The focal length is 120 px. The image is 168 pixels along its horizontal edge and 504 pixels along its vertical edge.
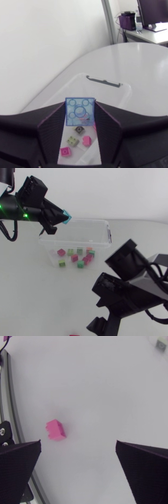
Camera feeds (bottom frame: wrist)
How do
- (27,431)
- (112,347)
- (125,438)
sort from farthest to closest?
(112,347) → (27,431) → (125,438)

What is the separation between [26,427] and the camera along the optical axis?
0.246m

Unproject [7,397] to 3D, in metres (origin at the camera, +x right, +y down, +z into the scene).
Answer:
(-0.173, -0.049, 0.237)

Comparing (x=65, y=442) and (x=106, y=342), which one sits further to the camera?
(x=106, y=342)

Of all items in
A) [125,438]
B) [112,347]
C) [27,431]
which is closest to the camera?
[125,438]

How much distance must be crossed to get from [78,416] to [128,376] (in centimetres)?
13.7

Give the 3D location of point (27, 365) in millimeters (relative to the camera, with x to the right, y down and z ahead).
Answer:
(-161, -152, 298)

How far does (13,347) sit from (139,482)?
51.1 cm

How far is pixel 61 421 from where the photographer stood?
23.8 centimetres

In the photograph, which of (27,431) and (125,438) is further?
(27,431)

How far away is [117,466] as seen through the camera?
20.0cm

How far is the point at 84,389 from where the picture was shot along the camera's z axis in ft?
0.811

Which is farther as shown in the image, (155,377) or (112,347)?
(112,347)

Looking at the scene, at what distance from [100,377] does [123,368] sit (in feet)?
0.191

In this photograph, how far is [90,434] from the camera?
22.2cm

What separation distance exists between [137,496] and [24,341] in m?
0.505

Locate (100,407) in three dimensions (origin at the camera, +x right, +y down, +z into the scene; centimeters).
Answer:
(3.1, -2.4, 23.2)

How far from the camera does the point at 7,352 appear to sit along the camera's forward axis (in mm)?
309

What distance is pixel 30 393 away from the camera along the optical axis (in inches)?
10.54

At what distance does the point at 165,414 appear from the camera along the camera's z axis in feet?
0.679

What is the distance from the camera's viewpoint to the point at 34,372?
28.5cm

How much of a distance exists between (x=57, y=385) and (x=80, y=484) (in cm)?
20.8

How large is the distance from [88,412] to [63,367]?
0.427 ft
